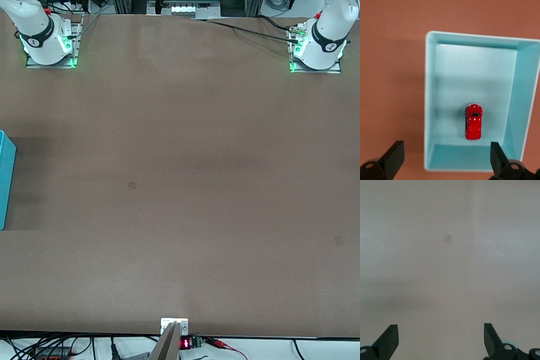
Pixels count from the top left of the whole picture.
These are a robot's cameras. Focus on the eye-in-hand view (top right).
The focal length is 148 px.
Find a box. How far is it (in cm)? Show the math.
Pixel: (528, 95)
Edge pixels: (424, 100), (533, 102)
Span in pixels = sqrt((533 - 424)^2 + (102 - 100)^2) = 109 px
Real span: about 24.4 cm
Distance from the camera = focal length * real span / span in pixels = 148 * 24.4 / 109 = 33.1 cm
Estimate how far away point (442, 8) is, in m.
0.37
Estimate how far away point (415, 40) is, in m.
0.38
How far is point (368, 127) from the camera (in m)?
0.43
